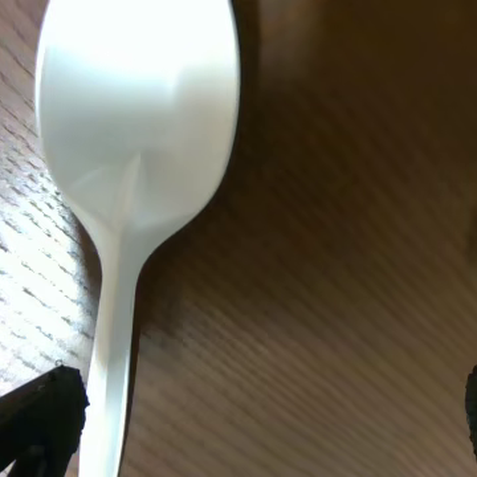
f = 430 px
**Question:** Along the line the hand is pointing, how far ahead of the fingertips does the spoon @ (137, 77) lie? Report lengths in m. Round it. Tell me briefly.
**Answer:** 0.02 metres more.

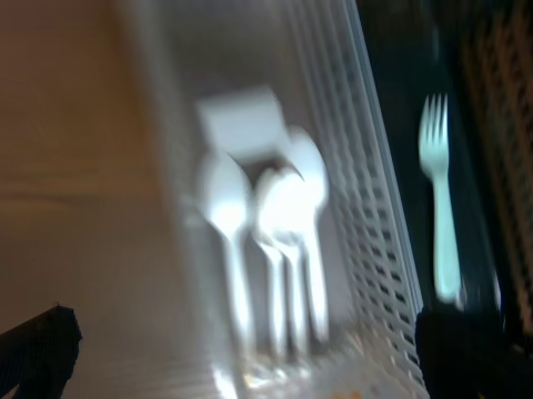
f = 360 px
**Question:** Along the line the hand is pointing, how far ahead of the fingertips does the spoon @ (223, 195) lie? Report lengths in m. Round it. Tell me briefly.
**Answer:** 0.20 metres more.

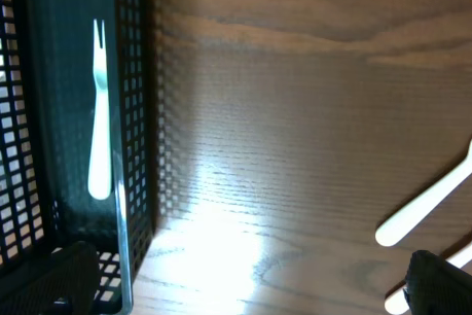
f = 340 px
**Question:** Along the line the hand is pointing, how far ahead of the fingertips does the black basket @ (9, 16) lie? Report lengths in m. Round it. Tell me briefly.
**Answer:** 0.21 metres more.

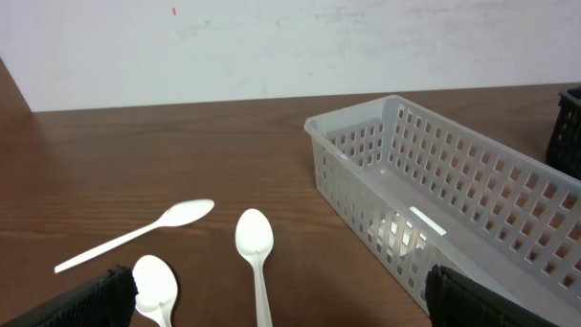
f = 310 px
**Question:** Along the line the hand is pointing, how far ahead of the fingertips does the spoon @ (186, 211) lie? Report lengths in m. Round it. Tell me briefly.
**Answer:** 0.23 metres more.

